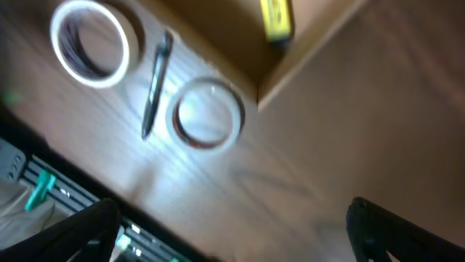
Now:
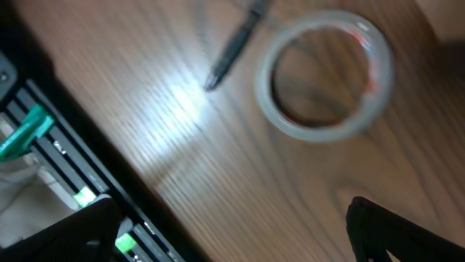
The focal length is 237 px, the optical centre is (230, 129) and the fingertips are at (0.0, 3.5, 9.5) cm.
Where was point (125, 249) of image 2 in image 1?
[125, 245]
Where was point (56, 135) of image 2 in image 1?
[60, 185]
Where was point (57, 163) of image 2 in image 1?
[67, 202]
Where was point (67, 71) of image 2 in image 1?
[55, 143]
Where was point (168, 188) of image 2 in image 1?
[142, 201]
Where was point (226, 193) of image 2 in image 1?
[177, 196]
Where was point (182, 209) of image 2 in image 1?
[154, 212]
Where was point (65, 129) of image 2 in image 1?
[64, 180]
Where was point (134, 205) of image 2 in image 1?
[122, 215]
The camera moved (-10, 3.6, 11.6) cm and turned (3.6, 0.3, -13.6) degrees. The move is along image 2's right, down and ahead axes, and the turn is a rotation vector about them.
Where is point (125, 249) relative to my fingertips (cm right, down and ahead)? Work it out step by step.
Match in image 1: (125, 245)
Lens distortion: small
Without the rotation = (125, 245) rotated by (-3.6, -0.3, 13.6) degrees = (93, 235)
Disparity in x = 93 - 125 = -32 px
Pixels from centre = 93 - 230 = -137 px
Depth = (focal length * move right - pixels from centre * move ahead) / disparity = (237 * (-10) - (-137) * 11.6) / (-32) = (-2370 - (-1589.2)) / (-32) = -780.8 / (-32) = 24.4 cm
Right of the camera ~ -11.0 cm
Down from the camera ~ 12.4 cm
From the fingertips = (right, down, depth) - fingertips = (-11.0, 12.4, 24.4) - (0.0, 3.5, 9.5) = (-11.0, 8.9, 14.9) cm
Would the fingertips close on that exact spot? no
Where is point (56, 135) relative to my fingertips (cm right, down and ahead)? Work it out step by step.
Match in image 1: (60, 185)
Lens distortion: small
Without the rotation = (60, 185) rotated by (-3.6, -0.3, 13.6) degrees = (46, 158)
Disparity in y = 158 - 135 = 23 px
Pixels from centre = 158 - 129 = 29 px
Depth = (focal length * move down - pixels from centre * move ahead) / disparity = (237 * 3.6 - 29 * 11.6) / 23 = (853.2 - 336.4) / 23 = 516.8 / 23 = 22.5 cm
Right of the camera ~ -16.8 cm
Down from the camera ~ 0.6 cm
From the fingertips = (right, down, depth) - fingertips = (-16.8, 0.6, 22.5) - (0.0, 3.5, 9.5) = (-16.8, -2.9, 13.0) cm
Would the fingertips close on that exact spot? no
